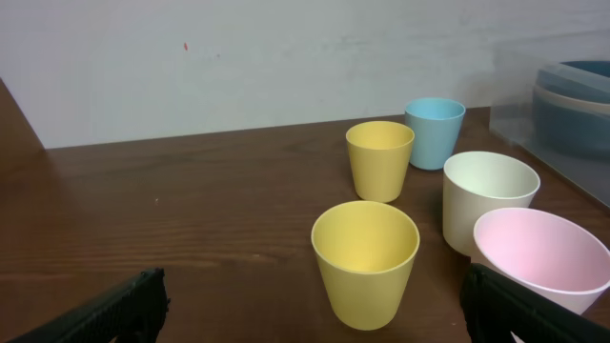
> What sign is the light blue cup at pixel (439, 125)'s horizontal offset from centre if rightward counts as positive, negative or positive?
positive
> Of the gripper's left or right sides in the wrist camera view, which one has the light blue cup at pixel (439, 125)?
right
